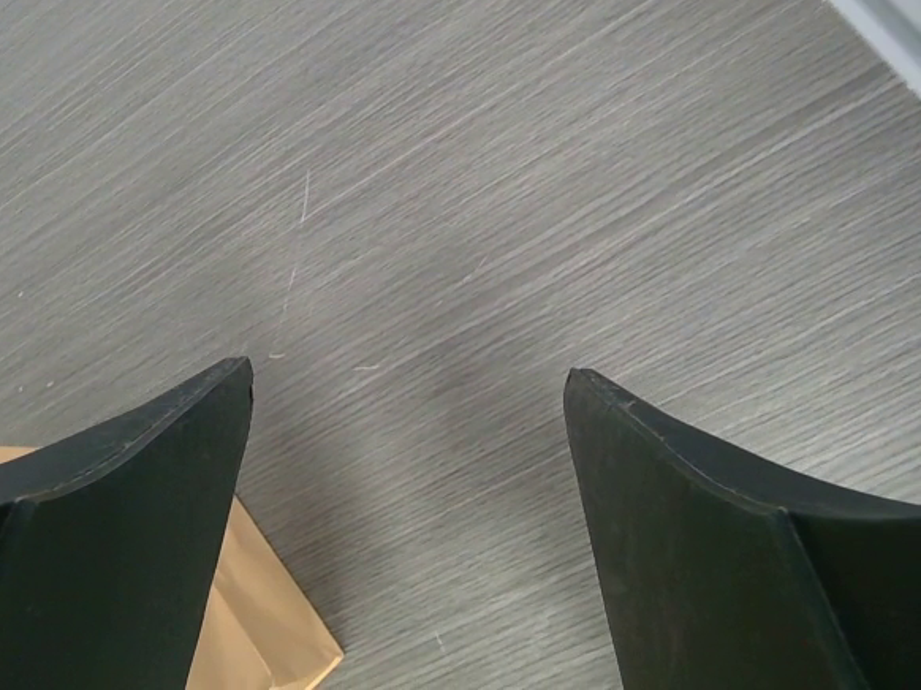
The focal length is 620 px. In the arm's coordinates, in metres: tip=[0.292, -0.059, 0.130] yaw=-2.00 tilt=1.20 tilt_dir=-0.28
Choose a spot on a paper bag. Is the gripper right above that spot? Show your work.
Paper bag: pixel (265, 641)
Where the gripper would land: (506, 433)
Error right in the image ≈ -0.077 m
Error up in the image ≈ -0.075 m
Image right, in the arm's axes = (cos(yaw), sin(yaw)) = (cos(-2.00), sin(-2.00)) = (-0.416, -0.909)
Image up, in the arm's axes = (-sin(yaw), cos(yaw)) = (0.909, -0.416)
Move = error right × image right + error up × image up = -0.077 × (-0.416, -0.909) + (-0.075) × (0.909, -0.416) = (-0.036, 0.101) m
Target = tip + move = (0.292, -0.059) + (-0.036, 0.101) = (0.256, 0.042) m
Distance to move = √((-0.036)² + 0.101²) = 0.107 m
Lined up (within 0.02 m)? 0.107 ≥ 0.02, so no
